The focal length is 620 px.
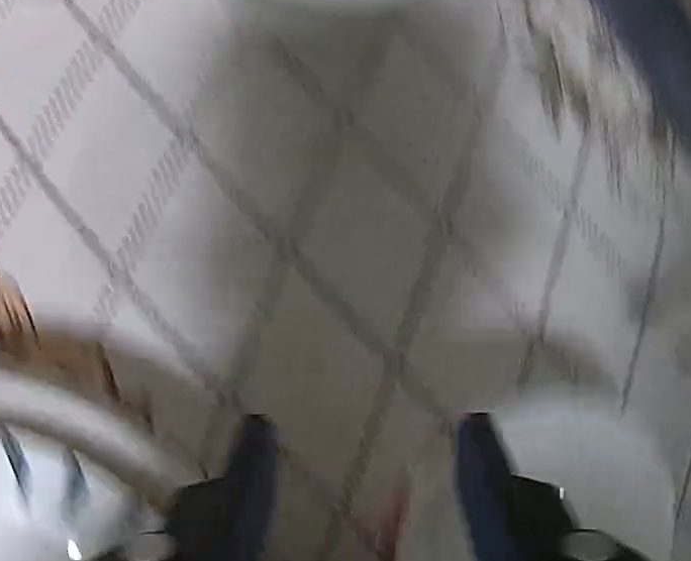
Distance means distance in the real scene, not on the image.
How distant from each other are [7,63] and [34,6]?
0.099 feet

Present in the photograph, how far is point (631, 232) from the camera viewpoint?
280mm

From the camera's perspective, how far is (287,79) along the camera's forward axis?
0.827 ft

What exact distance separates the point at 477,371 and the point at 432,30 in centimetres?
15.7

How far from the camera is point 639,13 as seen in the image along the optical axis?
30.4 cm

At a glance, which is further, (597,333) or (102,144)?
(597,333)

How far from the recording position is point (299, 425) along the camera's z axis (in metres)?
0.229

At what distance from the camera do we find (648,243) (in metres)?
0.282

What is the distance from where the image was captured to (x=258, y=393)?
0.228 m

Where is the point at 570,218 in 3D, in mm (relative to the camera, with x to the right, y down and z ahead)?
(104, -28, 273)

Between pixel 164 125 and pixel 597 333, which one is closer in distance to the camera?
pixel 164 125

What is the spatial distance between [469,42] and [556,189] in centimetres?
8.1

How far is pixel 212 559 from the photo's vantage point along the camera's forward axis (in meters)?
0.077

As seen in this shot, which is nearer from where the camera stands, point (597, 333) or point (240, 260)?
point (240, 260)

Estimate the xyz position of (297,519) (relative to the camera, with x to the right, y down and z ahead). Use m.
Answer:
(-0.018, 0.090, 0.222)

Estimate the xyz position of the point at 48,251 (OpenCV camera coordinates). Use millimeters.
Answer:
(-113, -11, 217)

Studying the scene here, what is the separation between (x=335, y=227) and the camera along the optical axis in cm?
24.6

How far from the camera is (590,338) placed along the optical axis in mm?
265

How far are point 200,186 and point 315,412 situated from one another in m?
0.098

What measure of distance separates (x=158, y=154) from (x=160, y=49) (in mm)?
48
